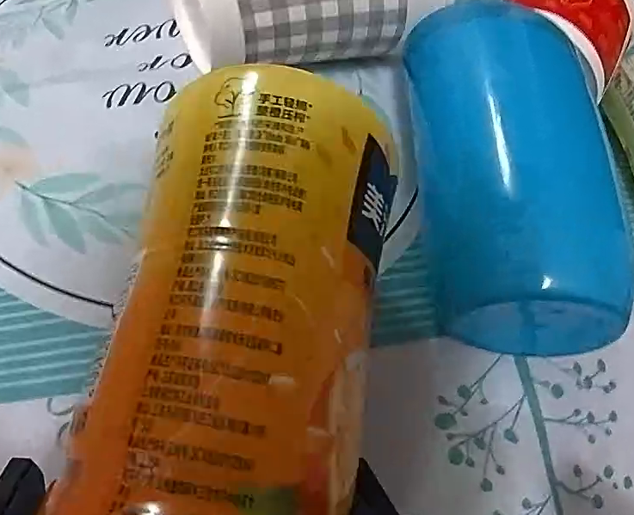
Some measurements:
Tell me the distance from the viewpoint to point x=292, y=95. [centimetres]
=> 11.0 centimeters
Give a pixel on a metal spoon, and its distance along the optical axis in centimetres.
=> can't see any metal spoon
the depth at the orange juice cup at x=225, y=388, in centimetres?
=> 8.1 centimeters
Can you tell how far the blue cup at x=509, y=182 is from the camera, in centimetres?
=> 13.1 centimeters
